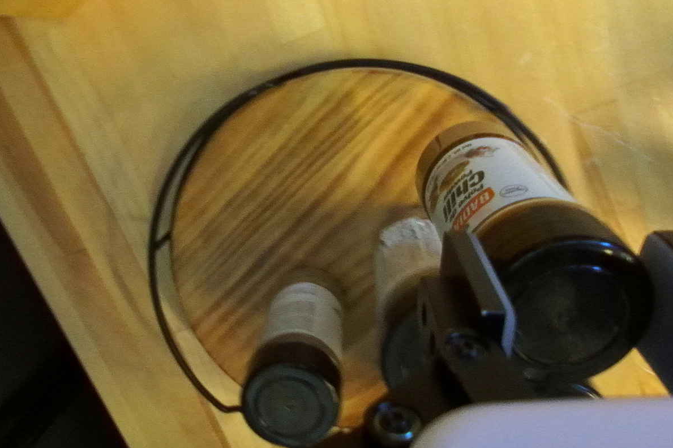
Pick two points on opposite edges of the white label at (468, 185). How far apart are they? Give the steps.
Real span ≈ 4.5 cm
Edge pixels: (424, 198), (540, 165)
Span in pixels = √((540 − 424)² + (198 − 165)²) = 121 px
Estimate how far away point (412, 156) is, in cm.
33.0
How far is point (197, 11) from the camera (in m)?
0.338
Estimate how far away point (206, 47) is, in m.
0.343
